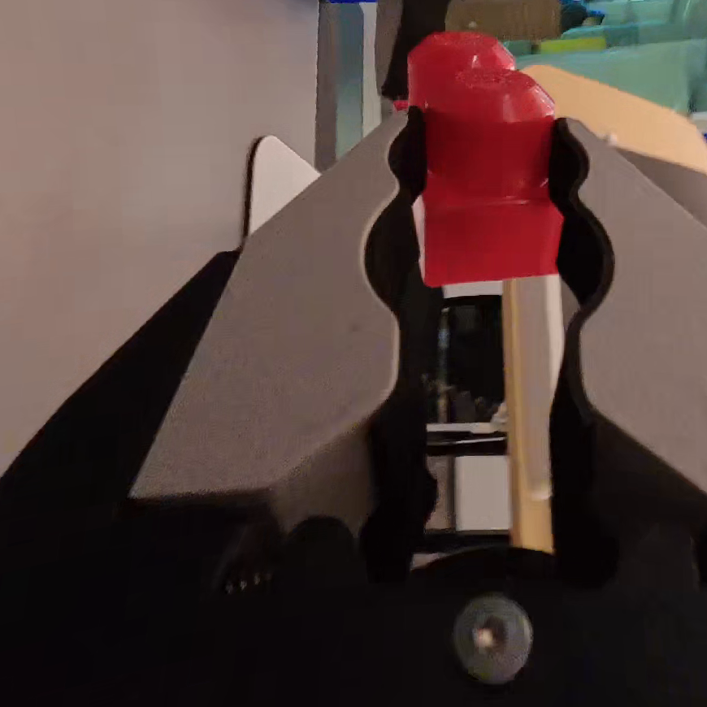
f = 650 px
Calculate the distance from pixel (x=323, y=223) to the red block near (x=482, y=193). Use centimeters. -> Looks like 4.1 centimeters.
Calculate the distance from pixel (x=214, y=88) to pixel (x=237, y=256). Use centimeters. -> Looks like 30.4 centimeters.
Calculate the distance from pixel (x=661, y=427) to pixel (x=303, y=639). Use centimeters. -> Looks like 3.9 centimeters.
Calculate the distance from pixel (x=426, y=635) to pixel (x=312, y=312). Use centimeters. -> Looks like 4.2 centimeters.
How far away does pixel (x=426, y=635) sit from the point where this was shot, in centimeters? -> It's roughly 5.7 centimeters from the lens.
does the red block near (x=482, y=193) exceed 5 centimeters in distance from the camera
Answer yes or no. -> Yes.
